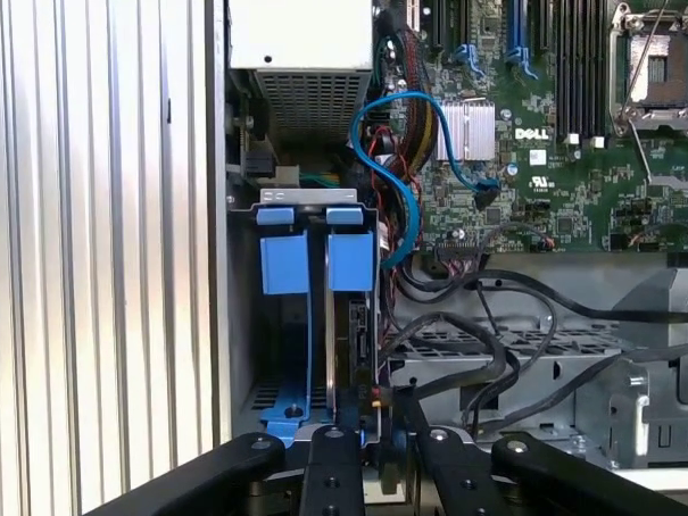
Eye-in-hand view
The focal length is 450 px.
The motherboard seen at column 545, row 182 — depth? 353mm
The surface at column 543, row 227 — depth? 354mm
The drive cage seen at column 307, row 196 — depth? 206mm
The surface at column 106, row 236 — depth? 341mm
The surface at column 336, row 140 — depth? 319mm
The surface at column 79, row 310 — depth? 339mm
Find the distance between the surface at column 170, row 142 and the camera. 346mm
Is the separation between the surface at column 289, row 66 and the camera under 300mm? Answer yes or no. yes
